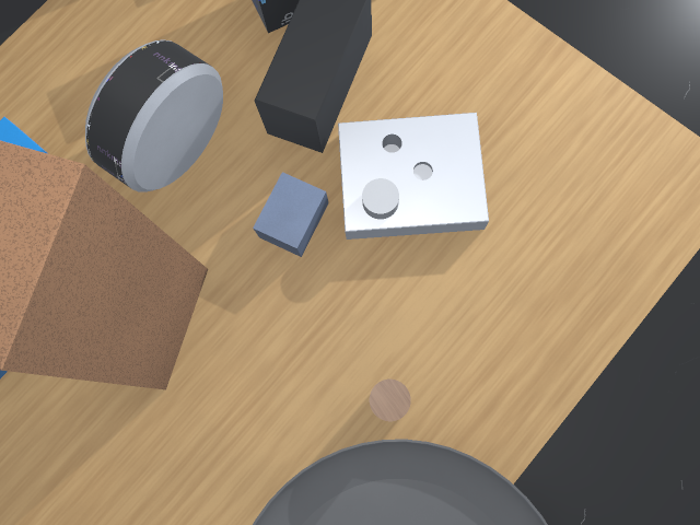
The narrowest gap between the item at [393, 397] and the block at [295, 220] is 91mm.
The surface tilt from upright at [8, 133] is 81 deg.
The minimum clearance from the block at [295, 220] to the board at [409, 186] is 10mm.
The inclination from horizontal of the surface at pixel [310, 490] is 19 deg.
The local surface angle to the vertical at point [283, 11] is 0 deg.
